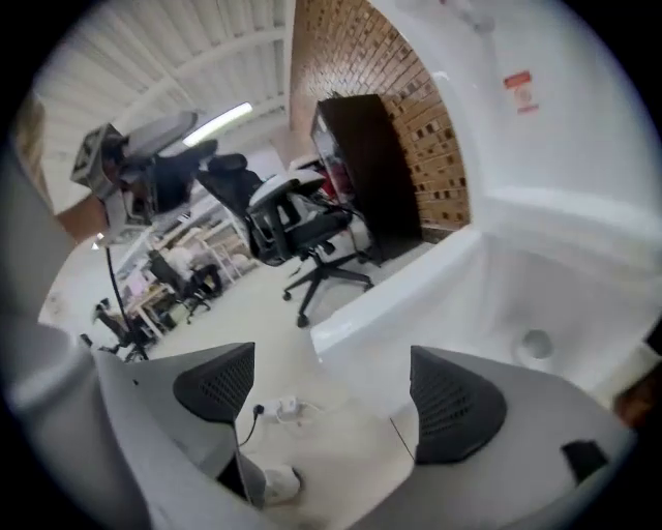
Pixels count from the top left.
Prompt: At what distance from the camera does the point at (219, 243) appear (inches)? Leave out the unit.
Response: 107.1

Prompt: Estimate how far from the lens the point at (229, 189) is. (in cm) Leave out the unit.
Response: 72.7

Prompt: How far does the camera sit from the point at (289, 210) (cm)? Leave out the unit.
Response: 62.9

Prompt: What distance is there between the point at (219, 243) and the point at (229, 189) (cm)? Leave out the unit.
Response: 260.4

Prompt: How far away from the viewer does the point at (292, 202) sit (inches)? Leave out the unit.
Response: 24.2

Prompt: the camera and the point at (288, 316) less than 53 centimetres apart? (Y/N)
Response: N

